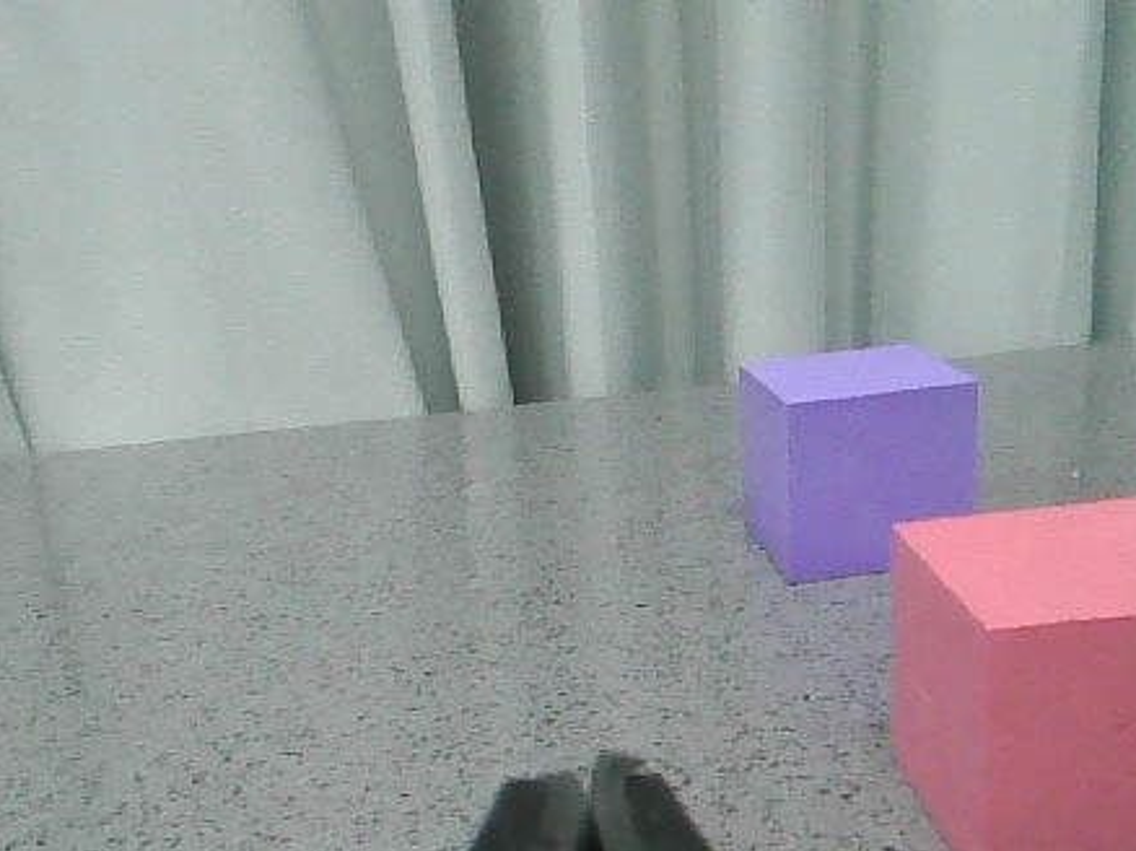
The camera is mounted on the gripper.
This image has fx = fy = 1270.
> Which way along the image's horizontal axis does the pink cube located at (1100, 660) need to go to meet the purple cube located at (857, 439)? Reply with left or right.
left
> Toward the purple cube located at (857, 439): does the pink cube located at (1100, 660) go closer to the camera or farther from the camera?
farther
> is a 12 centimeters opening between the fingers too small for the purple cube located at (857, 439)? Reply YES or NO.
NO.
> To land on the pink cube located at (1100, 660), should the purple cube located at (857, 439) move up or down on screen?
down
